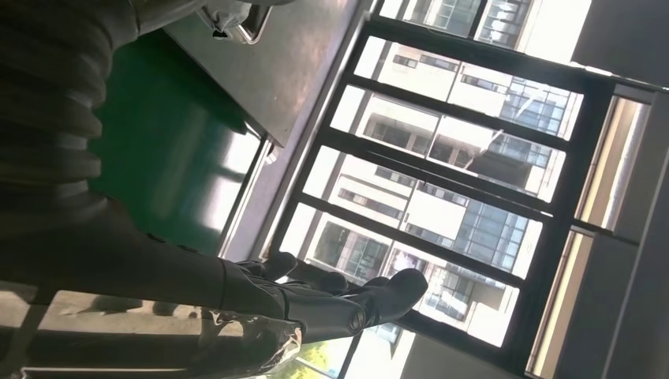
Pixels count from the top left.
How far away does pixel x=540, y=236 sit from the point where this was shot?
[a] 3.5 meters
[b] 2.1 meters
-> [b]
How far apart are pixel x=540, y=236 and pixel x=597, y=362 in real space, point to point?
[a] 0.7 meters
[b] 0.5 meters
[c] 0.2 meters
[d] 0.3 meters
-> [a]
how far away is pixel x=532, y=50 from the camera in this shot
[a] 3.4 meters
[b] 1.6 meters
[c] 2.3 meters
-> [c]
Guess how far pixel x=597, y=362 is from the lens.
[a] 0.9 meters
[b] 0.2 meters
[c] 0.4 meters
[d] 1.8 meters
-> [d]
I'm trying to figure out if pixel x=160, y=179 or pixel x=309, y=223 is closer to the camera. Which?
[a] pixel x=309, y=223
[b] pixel x=160, y=179
-> [b]
